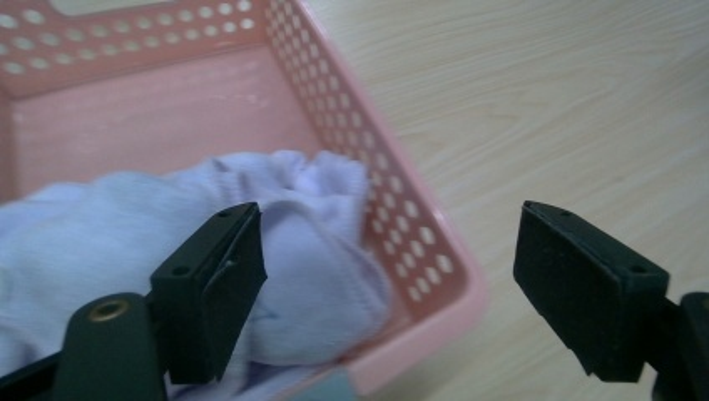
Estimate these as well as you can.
**Question:** Going by depth from the camera, is pixel (549, 15) the nearer one relative to pixel (402, 258)? True or false?
**Answer:** false

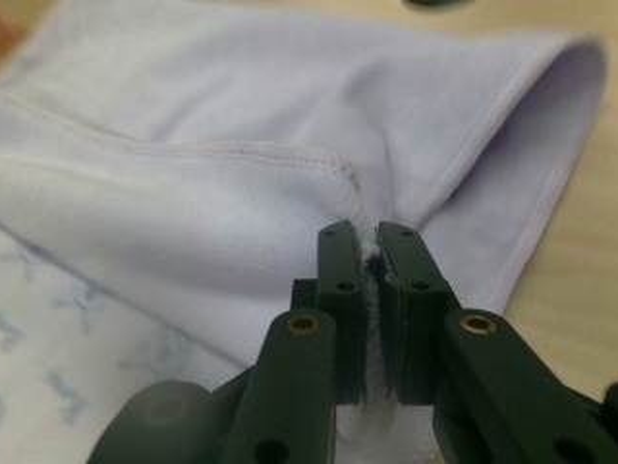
**Question:** Going by depth from the camera, is pixel (354, 263) the nearer one relative to the hem at pixel (238, 151)? True or false?
**Answer:** true

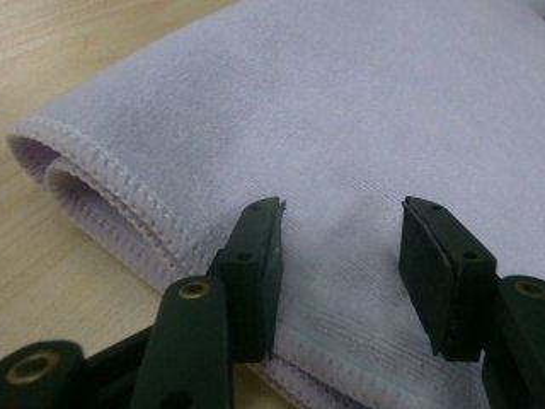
**Question:** Going by depth from the camera, is the towel at pixel (423, 109) the nearer one relative to pixel (389, 203)? True or false?
**Answer:** false

